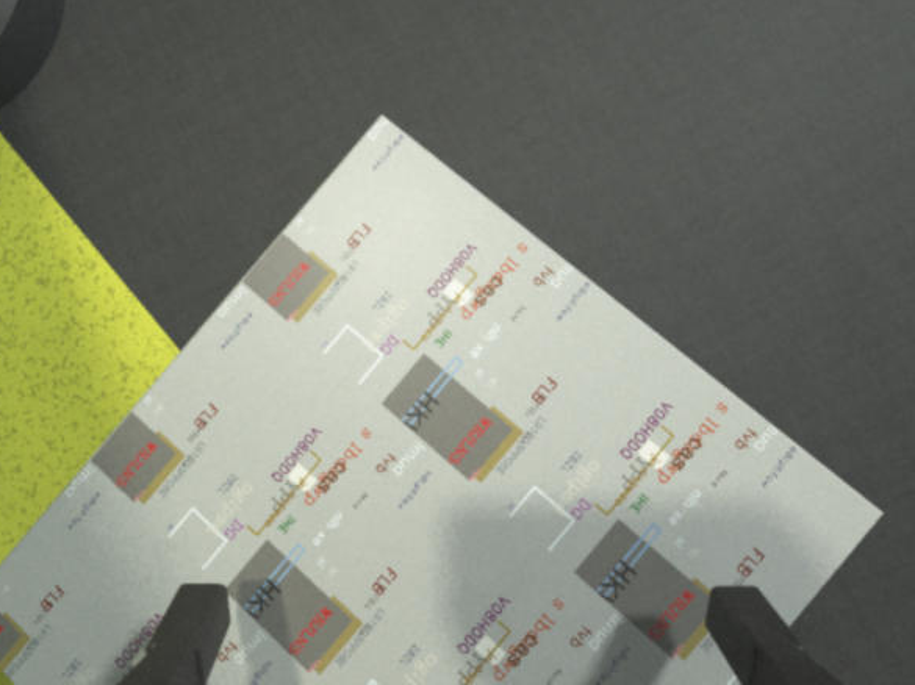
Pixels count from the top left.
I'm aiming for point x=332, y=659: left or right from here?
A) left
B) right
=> A
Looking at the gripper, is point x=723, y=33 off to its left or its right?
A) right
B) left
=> A
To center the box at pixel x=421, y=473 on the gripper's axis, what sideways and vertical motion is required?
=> Left 0.4 inches, up 0.5 inches.
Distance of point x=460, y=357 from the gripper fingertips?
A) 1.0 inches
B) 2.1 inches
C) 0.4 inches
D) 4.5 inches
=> B
